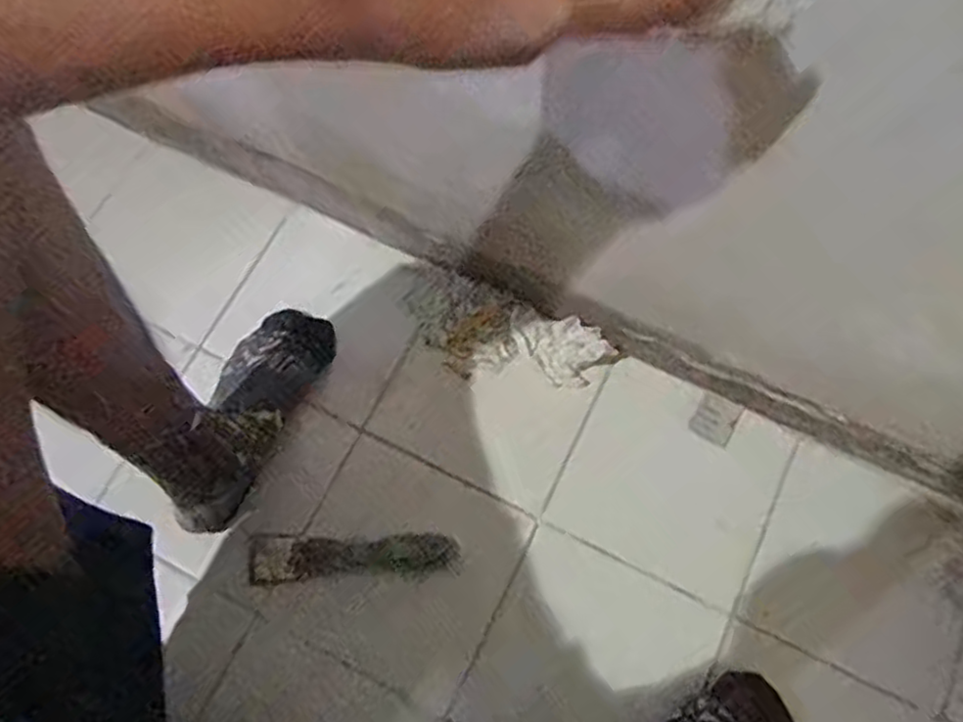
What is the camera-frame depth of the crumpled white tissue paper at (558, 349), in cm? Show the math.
Edge pixels: (516, 349), (616, 349)
Physical size across the view ≈ 10.4 cm
Size in pixels = 616 − 516 = 100 px
Focal length ≈ 720 px
Depth = focal length × physical size ÷ size in pixels = 720 × 10.4 ÷ 100 = 74.9 cm
